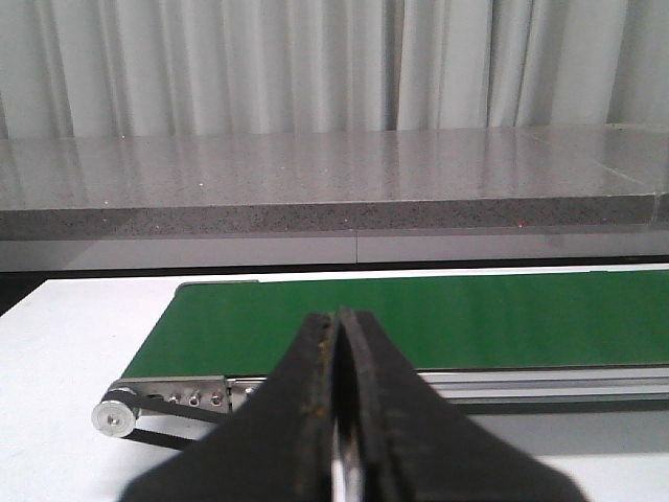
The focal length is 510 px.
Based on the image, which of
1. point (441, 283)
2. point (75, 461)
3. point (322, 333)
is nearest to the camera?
point (322, 333)

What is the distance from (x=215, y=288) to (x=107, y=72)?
2.876ft

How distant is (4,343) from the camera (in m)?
0.54

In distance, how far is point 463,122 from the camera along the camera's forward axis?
3.962 ft

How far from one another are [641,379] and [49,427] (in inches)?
17.39

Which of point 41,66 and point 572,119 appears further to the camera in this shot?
point 572,119

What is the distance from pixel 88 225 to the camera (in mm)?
669

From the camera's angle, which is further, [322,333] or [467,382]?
[467,382]

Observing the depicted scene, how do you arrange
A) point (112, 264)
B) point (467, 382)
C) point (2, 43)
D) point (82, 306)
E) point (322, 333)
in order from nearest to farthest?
point (322, 333) → point (467, 382) → point (82, 306) → point (112, 264) → point (2, 43)

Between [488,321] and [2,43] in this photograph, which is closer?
[488,321]

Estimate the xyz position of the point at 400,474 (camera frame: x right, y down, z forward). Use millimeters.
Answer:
(8, 29, 61)

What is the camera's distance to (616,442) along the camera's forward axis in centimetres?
37.2

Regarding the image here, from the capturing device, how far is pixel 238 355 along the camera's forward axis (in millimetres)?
378

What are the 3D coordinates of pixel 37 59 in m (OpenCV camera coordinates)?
(-0.647, -0.366, 1.121)

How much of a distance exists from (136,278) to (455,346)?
46.7 cm

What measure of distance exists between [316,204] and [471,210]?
196mm

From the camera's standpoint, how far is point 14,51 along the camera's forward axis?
3.630 feet

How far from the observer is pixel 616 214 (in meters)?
0.64

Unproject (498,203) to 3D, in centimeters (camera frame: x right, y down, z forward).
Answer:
(20.3, -3.0, 64.1)

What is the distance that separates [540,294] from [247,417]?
1.386 ft

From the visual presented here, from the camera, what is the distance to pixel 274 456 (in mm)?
63

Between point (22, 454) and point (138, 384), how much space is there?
0.418 feet

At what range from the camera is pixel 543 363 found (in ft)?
1.15
